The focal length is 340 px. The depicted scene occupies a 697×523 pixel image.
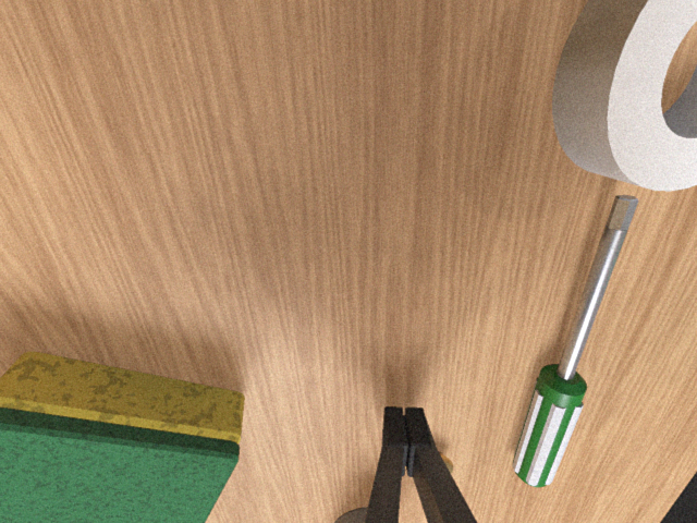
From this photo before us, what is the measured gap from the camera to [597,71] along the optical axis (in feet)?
0.27

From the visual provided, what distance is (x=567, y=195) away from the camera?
113 millimetres

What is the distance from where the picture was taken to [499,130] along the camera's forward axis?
99 mm

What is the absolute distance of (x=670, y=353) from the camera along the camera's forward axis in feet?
0.54

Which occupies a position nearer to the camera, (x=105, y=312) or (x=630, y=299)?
(x=105, y=312)

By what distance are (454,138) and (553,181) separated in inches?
1.52

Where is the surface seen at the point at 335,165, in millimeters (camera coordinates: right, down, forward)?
(-3, -27, 95)

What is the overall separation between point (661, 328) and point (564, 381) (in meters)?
0.06

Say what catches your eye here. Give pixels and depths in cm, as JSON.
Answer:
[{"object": "screwdriver", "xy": [562, 378], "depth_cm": 14.0}, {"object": "sponge", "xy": [111, 444], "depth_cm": 9.1}]

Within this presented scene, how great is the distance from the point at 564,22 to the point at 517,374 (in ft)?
0.42

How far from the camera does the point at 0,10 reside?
0.226 ft

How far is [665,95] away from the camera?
0.339 ft

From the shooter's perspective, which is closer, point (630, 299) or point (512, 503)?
point (630, 299)

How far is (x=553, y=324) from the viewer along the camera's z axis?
141 mm

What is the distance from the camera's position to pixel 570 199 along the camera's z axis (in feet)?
0.38

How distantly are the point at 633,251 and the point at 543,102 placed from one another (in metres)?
0.07

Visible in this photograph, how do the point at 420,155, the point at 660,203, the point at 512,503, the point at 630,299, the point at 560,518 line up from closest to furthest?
the point at 420,155 < the point at 660,203 < the point at 630,299 < the point at 512,503 < the point at 560,518

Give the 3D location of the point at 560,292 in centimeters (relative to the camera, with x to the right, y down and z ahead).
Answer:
(8.2, 1.2, 13.3)
